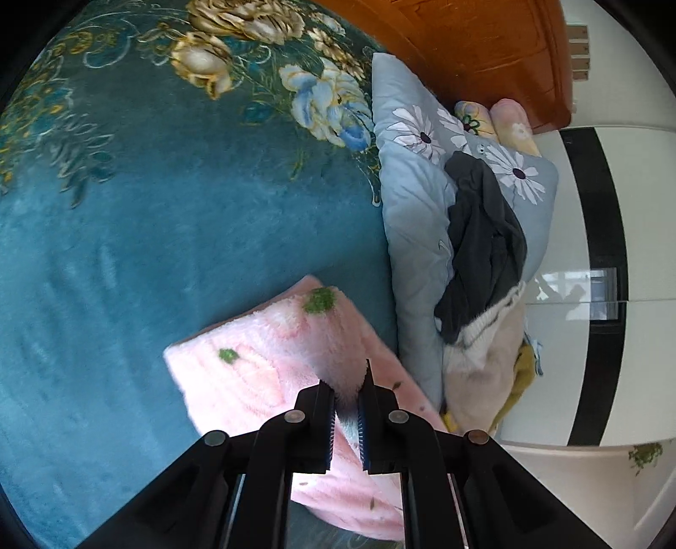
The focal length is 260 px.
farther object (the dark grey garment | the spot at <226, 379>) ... the dark grey garment
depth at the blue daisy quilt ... 0.369 meters
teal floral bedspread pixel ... <169, 220>
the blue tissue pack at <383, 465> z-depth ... no blue tissue pack in this image
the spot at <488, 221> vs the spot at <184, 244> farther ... the spot at <488, 221>
